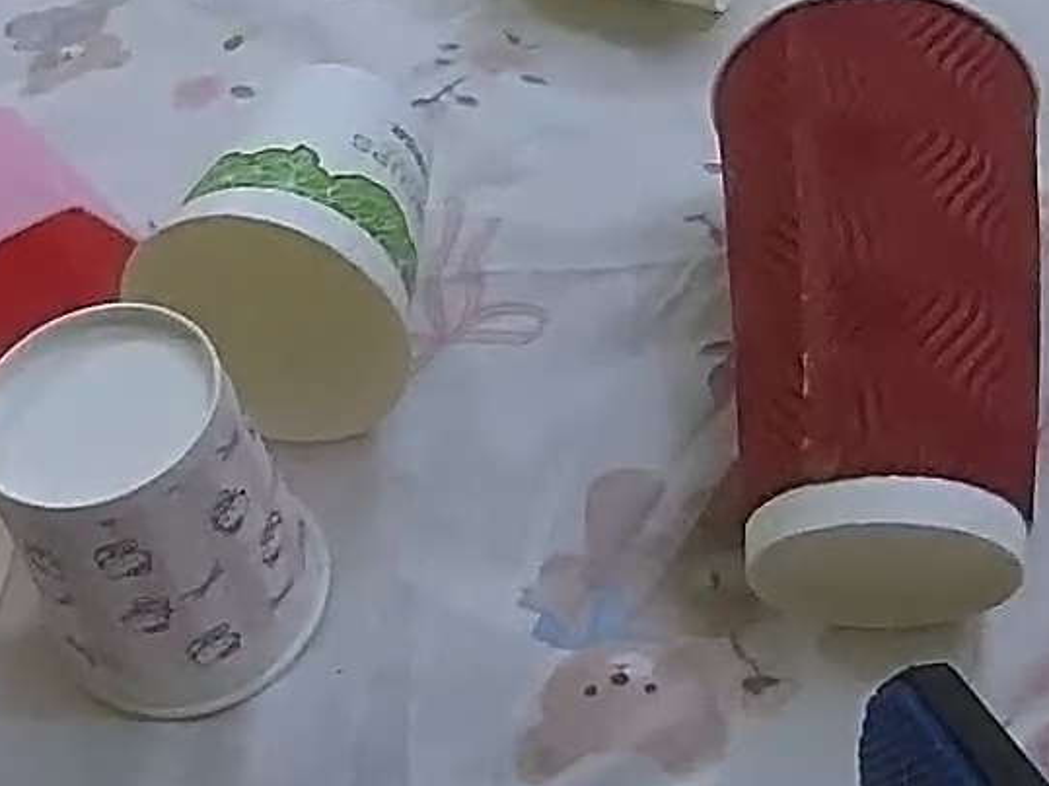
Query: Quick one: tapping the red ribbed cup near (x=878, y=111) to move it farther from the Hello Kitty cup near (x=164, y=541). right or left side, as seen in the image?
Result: left
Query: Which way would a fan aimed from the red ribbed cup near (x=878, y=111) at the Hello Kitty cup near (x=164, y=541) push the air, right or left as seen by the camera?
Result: left
